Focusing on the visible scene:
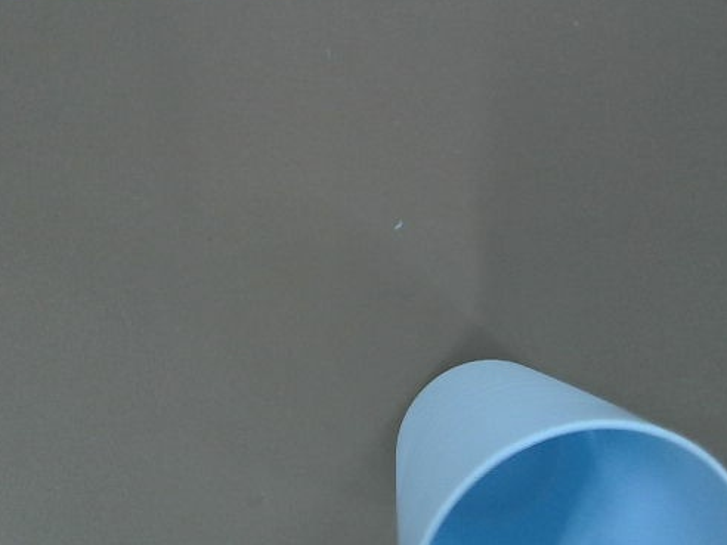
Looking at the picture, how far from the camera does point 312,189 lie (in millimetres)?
210

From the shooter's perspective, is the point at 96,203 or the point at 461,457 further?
the point at 96,203

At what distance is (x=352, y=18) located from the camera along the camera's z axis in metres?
0.203

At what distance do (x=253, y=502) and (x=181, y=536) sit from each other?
2.5 cm

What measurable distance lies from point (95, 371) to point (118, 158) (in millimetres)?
65

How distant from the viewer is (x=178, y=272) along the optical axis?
210mm

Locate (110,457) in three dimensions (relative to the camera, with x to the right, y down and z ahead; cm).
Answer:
(-7.8, 5.7, 21.6)

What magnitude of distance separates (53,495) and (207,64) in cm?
13.9

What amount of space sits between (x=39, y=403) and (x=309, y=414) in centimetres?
8.1

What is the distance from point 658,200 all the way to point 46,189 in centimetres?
18.9

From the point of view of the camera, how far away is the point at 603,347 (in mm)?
225

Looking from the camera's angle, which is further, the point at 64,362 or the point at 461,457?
the point at 64,362

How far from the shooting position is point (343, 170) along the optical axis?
210 mm

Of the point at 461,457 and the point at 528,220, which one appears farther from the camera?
the point at 528,220

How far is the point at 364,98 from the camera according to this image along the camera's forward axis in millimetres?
207

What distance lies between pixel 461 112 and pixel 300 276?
0.071 meters

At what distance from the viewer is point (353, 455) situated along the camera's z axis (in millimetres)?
223

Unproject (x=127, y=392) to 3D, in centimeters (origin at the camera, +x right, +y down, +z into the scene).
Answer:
(-7.2, 3.6, 21.4)

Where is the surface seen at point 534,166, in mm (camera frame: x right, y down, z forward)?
(54, -34, 215)

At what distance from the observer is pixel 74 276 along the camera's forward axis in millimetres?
208

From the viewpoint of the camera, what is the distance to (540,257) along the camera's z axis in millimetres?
219
